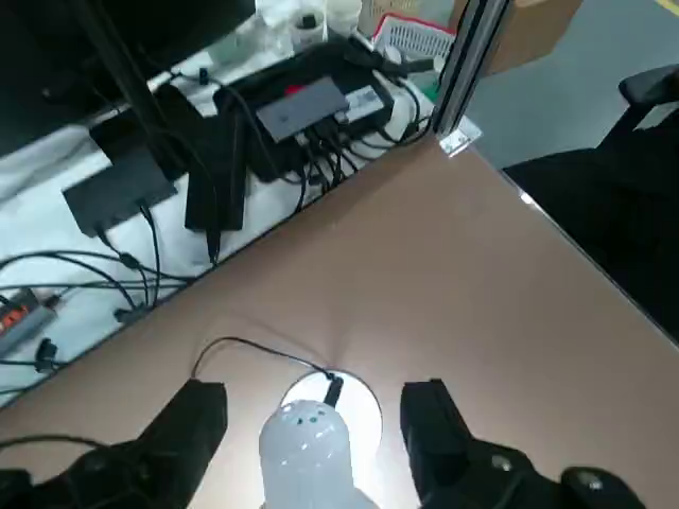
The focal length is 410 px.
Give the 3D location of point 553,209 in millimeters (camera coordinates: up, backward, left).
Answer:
(111, -916, -472)

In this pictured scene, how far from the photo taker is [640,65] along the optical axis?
1.731 m

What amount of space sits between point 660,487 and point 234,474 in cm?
55.9

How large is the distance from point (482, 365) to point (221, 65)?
2.307 ft

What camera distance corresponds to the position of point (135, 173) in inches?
25.52

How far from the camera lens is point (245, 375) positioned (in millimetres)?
571

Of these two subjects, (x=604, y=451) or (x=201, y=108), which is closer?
(x=604, y=451)

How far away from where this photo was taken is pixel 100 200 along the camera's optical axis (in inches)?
25.03

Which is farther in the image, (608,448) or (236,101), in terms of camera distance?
(236,101)

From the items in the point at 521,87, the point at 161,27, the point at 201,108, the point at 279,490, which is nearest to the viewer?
the point at 279,490

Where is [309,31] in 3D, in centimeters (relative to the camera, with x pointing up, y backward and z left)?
(40.7, -72.9, 6.0)

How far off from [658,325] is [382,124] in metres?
0.541

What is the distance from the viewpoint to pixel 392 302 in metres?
0.617

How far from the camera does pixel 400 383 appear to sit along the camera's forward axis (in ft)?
1.888

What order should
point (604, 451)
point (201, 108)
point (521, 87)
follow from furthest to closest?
point (521, 87) > point (201, 108) > point (604, 451)

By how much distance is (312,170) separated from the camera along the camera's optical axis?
676 mm

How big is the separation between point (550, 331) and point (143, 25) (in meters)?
0.733

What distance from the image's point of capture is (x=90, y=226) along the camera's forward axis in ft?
2.053

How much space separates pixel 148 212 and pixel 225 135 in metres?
0.175

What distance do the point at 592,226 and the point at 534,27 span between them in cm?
101.2

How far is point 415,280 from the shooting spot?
0.630 metres

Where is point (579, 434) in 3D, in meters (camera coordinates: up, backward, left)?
(-0.242, -0.559, -0.326)
